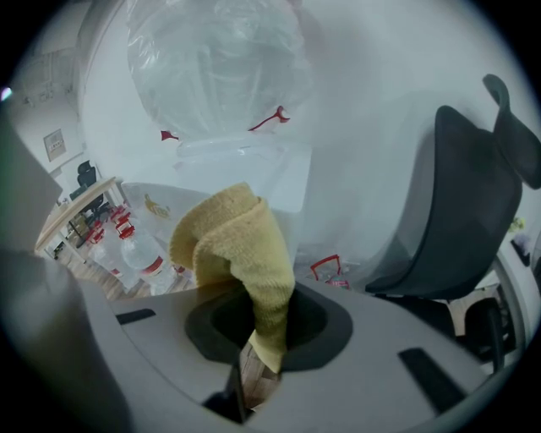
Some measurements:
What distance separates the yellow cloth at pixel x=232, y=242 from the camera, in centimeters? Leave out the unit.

7.0

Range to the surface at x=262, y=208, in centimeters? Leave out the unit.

7.8

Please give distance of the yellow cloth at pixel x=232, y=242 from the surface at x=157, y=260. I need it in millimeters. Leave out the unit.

987

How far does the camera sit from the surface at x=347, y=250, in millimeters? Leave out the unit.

421

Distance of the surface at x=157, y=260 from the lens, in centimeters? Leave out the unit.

65.6

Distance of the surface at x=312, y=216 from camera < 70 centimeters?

Yes

